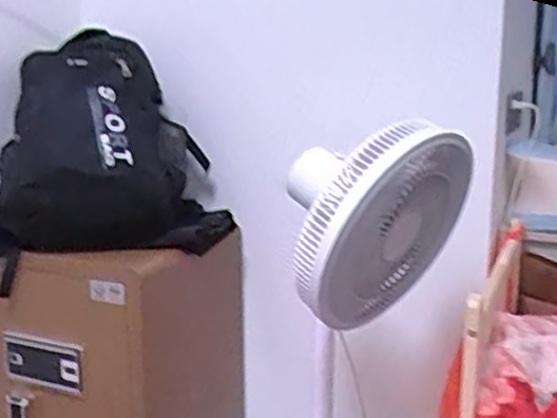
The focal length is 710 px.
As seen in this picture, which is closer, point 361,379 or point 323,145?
point 323,145

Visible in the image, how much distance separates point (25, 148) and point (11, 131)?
0.129 feet

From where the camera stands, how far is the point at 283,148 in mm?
1023

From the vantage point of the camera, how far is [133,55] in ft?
4.492

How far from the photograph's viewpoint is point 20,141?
1228 millimetres

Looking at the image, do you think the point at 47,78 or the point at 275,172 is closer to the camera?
the point at 275,172

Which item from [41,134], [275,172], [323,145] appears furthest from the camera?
[41,134]

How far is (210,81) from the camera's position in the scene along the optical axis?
3.990 ft

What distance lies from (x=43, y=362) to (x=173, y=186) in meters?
0.405

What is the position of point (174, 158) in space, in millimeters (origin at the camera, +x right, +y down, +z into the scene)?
(-182, -88, 1245)

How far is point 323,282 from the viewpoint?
1.046 metres

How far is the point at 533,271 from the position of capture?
125.1 centimetres

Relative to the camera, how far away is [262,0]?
3.266 ft

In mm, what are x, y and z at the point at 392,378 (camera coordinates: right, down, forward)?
(200, 296, 1249)

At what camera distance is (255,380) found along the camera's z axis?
1477mm

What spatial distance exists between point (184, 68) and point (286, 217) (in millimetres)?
372

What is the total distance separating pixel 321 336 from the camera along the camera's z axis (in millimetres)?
1255

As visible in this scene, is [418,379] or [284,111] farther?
[418,379]

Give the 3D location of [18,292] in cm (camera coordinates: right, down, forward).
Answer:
(-46.9, 15.1, 127.9)

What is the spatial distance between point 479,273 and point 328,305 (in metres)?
0.240

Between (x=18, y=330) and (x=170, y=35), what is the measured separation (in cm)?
60.6

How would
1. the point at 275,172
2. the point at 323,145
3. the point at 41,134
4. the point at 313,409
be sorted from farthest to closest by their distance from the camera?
the point at 313,409
the point at 41,134
the point at 275,172
the point at 323,145

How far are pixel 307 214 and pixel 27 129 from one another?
0.536 m
